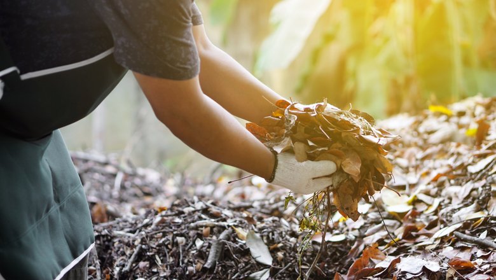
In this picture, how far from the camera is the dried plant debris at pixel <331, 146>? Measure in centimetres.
Looks like 151 cm.

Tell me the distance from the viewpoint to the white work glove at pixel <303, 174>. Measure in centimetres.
The depth is 145 cm.

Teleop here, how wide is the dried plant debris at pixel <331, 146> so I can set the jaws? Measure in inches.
My estimate is 10 in.

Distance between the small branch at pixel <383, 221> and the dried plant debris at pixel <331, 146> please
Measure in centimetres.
Approximately 24 cm.

